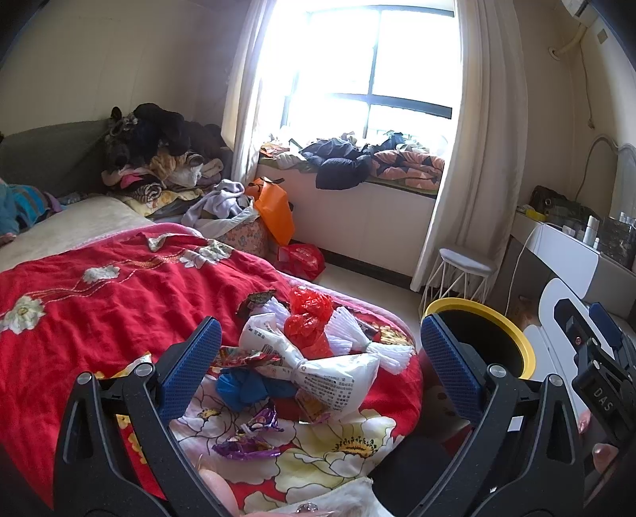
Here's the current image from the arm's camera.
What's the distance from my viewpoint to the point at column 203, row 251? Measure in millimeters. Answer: 582 millimeters from the camera.
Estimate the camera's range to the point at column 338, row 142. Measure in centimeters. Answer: Depth: 165.3 centimeters.
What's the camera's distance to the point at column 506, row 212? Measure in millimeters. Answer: It's about 1099 millimeters away.
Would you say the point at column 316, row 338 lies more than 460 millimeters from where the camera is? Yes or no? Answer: No
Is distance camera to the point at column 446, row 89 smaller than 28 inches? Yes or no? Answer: No
